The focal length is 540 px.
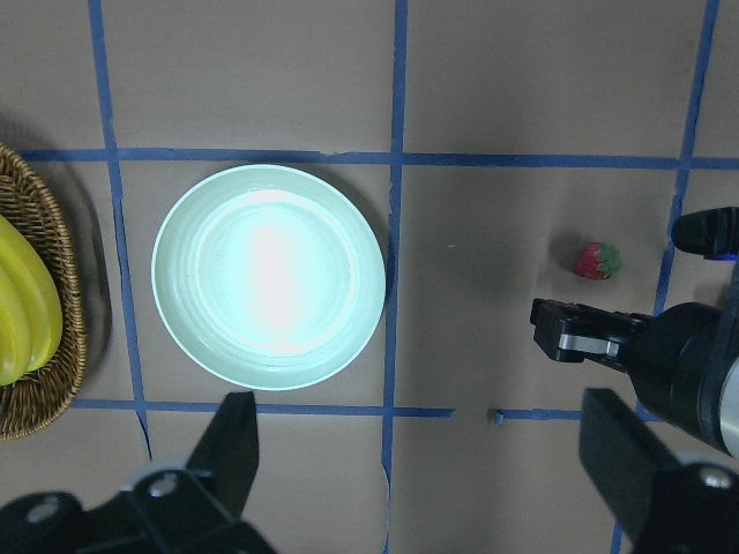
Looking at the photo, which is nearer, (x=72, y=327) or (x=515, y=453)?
(x=72, y=327)

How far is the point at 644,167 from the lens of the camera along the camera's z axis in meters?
0.448

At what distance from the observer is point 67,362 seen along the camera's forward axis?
18.66 inches

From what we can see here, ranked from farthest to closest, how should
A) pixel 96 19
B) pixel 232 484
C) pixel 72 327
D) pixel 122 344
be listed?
pixel 122 344, pixel 72 327, pixel 96 19, pixel 232 484

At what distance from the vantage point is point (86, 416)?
521 mm

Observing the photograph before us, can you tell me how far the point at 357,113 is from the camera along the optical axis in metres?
0.439

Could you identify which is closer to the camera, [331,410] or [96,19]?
[96,19]

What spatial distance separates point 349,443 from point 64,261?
0.301 m

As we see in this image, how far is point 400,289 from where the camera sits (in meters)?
0.480

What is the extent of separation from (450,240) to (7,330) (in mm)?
361

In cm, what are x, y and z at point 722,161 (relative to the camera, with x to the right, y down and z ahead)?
(28.4, -9.4, 44.6)

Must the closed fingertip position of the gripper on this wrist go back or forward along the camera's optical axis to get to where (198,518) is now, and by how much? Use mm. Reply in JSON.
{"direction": "back", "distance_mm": 69}

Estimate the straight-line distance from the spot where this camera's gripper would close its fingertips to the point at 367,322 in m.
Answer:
0.310

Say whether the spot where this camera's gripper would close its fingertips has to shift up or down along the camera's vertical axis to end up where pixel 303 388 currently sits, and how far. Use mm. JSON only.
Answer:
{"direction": "down", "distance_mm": 68}

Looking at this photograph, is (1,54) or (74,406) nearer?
(1,54)

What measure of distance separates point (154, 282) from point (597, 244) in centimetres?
37.1

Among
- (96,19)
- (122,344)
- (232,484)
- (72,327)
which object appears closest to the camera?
(232,484)

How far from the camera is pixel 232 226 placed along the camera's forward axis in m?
0.458

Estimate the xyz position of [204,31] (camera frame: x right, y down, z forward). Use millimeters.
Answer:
(-136, -191, 423)

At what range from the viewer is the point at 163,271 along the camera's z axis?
457 millimetres

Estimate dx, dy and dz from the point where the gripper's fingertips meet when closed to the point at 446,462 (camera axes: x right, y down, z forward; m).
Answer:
(0.055, 0.145, 0.370)

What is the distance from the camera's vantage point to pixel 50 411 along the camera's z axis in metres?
0.481

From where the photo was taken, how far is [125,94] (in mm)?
437

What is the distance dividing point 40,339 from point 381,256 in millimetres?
292

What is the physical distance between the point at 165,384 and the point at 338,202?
0.245 m

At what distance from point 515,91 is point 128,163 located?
32.4cm

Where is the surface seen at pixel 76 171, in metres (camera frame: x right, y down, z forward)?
(-0.255, -0.087, 0.455)
